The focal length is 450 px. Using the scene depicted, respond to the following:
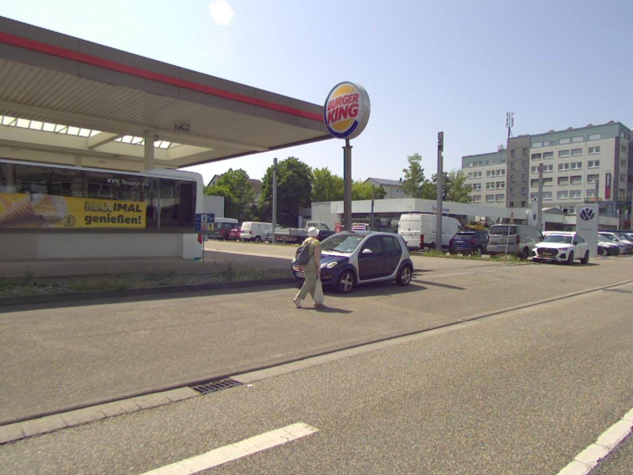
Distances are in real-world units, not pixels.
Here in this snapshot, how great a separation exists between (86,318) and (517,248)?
76.8ft

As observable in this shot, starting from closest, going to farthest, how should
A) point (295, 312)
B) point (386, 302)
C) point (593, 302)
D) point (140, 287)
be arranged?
1. point (295, 312)
2. point (140, 287)
3. point (386, 302)
4. point (593, 302)

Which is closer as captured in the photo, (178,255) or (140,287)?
(140,287)

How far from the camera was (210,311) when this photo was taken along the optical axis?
832 cm

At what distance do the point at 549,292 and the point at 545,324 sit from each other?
518 centimetres

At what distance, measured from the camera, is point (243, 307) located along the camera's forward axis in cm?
874

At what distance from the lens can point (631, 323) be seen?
8.43m

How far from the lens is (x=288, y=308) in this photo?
8.91 meters

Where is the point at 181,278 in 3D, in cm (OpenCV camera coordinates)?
(-354, 103, 1173)

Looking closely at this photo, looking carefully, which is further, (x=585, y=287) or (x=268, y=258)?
(x=268, y=258)

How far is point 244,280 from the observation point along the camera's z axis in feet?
37.9

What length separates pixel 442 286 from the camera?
12.8m

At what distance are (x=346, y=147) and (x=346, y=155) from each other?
0.27 m

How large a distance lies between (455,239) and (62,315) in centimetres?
2437

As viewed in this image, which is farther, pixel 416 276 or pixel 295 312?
pixel 416 276

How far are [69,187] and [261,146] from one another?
34.1 feet

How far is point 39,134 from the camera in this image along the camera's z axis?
2078 cm

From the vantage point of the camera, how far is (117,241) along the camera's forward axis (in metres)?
10.9

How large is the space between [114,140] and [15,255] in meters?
12.2

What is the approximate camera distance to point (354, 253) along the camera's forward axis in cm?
1134

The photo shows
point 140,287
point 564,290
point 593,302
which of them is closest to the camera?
point 140,287

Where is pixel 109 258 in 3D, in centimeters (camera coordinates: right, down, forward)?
(-510, 50, 1099)

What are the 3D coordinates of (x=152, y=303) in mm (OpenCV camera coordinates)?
(-3176, 1231, 8645)
